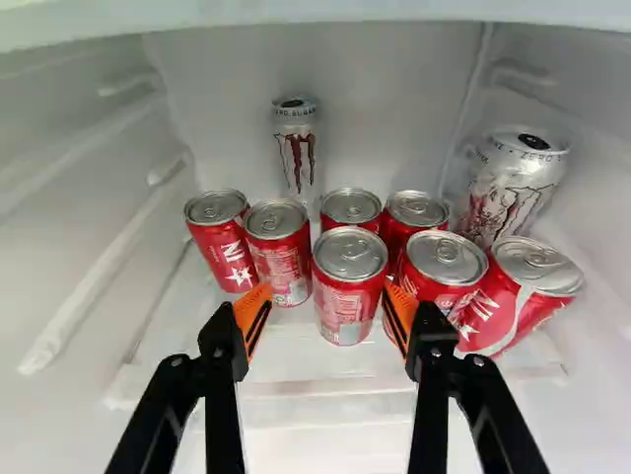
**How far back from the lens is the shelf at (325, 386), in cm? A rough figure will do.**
Roughly 20 cm

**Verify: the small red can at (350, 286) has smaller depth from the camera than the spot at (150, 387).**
No

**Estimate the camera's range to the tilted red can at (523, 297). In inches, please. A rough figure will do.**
Roughly 6 in

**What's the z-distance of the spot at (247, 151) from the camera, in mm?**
Roughly 328 mm

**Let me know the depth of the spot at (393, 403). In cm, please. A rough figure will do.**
Roughly 20 cm

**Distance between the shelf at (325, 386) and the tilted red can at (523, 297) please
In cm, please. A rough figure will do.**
Roughly 16 cm

